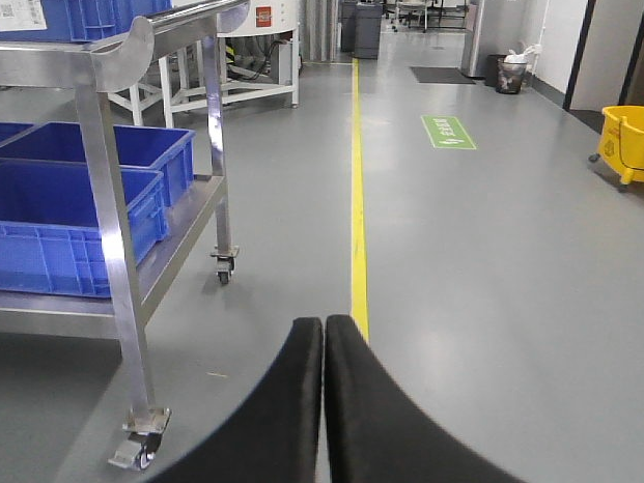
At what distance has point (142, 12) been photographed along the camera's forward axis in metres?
1.09

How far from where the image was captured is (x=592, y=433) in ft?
4.26

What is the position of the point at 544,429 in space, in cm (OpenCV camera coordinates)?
(55.6, 47.0, 130.6)

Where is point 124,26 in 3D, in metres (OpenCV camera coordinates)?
(-0.393, -0.431, 1.019)

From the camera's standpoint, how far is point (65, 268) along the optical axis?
107.1cm

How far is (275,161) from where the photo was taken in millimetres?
2923

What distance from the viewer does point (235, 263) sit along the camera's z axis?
6.072 ft

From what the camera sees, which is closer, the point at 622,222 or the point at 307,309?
the point at 307,309

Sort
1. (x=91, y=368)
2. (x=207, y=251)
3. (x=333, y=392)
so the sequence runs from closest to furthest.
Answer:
1. (x=333, y=392)
2. (x=91, y=368)
3. (x=207, y=251)

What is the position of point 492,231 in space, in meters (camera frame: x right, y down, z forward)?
(0.744, -0.044, 2.251)

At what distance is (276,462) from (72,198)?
144.5cm

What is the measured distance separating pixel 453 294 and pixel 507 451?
2.149 feet

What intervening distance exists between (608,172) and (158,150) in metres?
2.60

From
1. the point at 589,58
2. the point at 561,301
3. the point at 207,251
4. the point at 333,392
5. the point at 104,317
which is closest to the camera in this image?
the point at 333,392

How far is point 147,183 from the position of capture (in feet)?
4.27

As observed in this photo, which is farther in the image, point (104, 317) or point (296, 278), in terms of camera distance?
point (296, 278)

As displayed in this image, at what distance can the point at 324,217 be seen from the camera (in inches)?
89.30

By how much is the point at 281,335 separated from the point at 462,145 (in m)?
2.19

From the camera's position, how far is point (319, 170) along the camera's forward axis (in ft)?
9.29

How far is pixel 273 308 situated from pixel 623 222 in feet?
5.65

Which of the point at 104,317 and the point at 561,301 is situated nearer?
the point at 104,317

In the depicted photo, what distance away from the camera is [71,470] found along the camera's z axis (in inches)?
44.07

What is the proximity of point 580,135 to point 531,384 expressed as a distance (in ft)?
8.82
